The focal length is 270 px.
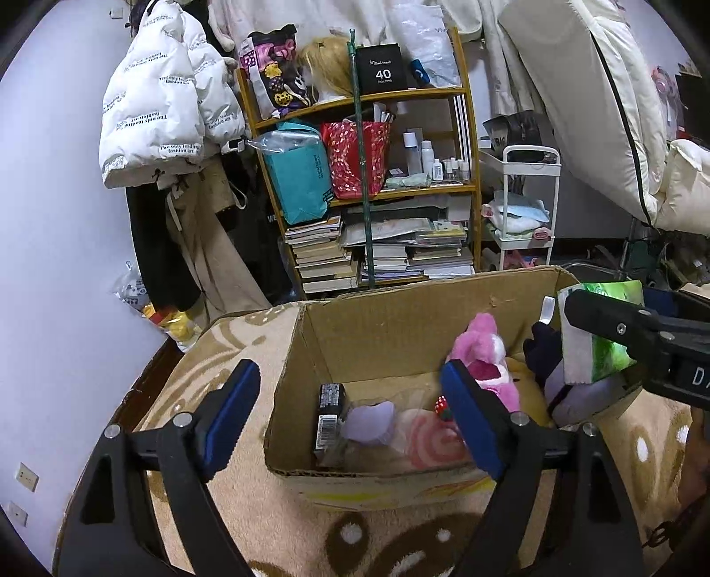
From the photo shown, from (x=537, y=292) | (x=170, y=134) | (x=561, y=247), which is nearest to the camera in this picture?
(x=537, y=292)

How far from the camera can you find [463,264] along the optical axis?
94.8 cm

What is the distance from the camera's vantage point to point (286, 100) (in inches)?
27.39

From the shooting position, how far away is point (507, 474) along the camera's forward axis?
0.049m

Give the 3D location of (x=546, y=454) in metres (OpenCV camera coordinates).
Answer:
(0.058, 0.049, 0.054)

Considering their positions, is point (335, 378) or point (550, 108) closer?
point (335, 378)

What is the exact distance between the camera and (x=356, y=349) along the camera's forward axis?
0.819 ft

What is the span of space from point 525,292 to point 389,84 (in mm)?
748

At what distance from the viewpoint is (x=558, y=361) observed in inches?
6.05

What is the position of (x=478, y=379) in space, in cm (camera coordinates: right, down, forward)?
(7.6, 5.4, 14.5)

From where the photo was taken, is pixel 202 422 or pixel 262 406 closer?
pixel 202 422

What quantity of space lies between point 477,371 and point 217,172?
958 mm

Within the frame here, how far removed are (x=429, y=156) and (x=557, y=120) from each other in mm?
504

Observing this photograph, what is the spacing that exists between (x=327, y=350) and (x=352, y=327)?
0.118ft

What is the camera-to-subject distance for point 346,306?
224 mm

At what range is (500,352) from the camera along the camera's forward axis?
148 millimetres

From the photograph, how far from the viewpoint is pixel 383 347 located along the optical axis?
248 mm
